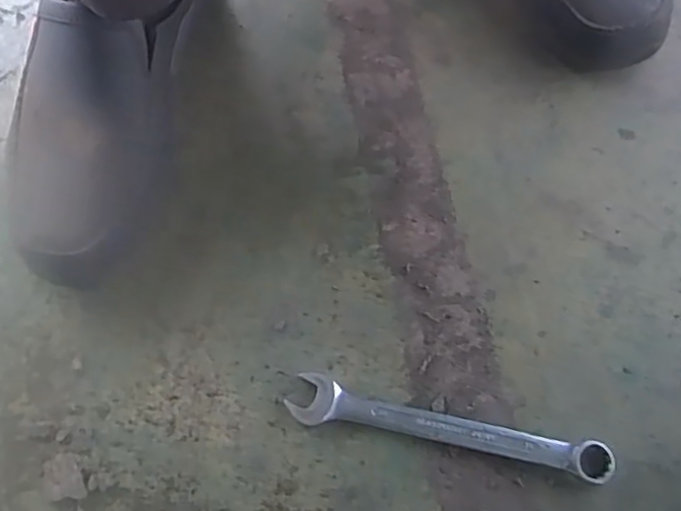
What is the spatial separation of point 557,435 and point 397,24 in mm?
277

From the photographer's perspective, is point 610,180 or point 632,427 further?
point 610,180

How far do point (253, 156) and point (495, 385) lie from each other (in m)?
0.200

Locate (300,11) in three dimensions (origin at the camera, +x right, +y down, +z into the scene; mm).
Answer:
(-27, -167, 454)

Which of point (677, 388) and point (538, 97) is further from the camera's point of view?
point (538, 97)

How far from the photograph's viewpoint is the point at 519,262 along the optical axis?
1.269 feet

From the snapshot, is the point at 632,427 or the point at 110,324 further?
the point at 110,324

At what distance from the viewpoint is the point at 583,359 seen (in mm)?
364

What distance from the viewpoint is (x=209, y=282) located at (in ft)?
1.296

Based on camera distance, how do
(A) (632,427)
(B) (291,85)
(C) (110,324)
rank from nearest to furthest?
1. (A) (632,427)
2. (C) (110,324)
3. (B) (291,85)

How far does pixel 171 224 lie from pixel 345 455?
6.74 inches

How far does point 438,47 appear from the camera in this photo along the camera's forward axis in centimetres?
43.7

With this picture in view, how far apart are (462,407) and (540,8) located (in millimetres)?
247

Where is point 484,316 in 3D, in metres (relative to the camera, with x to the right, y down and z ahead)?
(0.082, 0.035, 0.375)

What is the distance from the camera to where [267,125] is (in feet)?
1.393

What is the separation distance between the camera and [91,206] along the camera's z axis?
370mm

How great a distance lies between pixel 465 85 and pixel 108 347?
0.274 m

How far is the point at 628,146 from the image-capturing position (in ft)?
1.341

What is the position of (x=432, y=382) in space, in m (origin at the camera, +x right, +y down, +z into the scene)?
(0.051, 0.070, 0.366)

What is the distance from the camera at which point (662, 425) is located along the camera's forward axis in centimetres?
35.1

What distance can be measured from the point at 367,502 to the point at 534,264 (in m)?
0.163

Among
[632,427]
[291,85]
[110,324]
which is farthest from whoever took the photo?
[291,85]

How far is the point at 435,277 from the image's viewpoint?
15.20 inches
